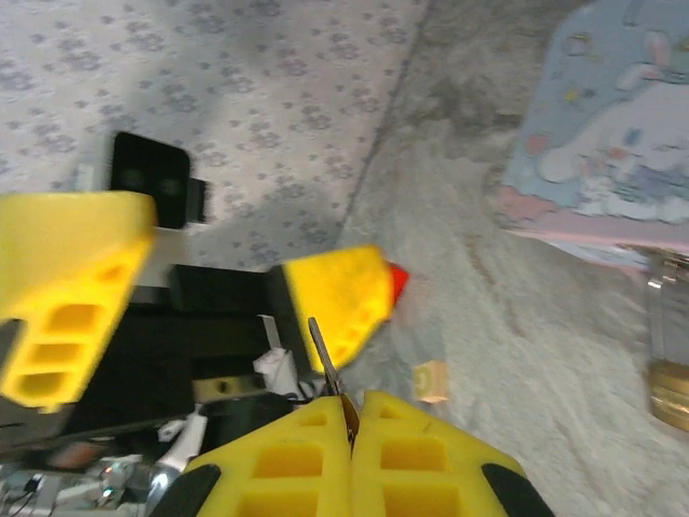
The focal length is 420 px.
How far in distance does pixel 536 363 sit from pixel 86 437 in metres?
0.252

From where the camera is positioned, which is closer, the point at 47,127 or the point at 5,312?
the point at 5,312

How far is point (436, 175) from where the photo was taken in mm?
466

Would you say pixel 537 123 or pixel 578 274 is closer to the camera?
pixel 537 123

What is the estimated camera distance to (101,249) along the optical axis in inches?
3.73

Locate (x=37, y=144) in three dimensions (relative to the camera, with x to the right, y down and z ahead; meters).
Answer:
(-0.419, -0.155, 0.564)

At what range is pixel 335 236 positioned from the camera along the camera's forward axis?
2.379 feet

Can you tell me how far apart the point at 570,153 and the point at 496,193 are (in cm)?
15.8

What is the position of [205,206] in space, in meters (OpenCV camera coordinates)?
(-0.073, -0.027, 0.217)

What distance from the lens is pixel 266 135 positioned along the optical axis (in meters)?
0.652

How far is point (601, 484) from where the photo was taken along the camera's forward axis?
217 mm

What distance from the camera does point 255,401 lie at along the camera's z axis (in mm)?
386

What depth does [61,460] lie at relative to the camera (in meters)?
0.214

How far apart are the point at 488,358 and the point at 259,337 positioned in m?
0.185

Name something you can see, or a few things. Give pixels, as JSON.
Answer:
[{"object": "key", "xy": [325, 361]}]

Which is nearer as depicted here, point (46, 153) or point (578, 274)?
point (578, 274)

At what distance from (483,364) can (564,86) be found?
19.6 cm

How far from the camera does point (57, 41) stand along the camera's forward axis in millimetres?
544
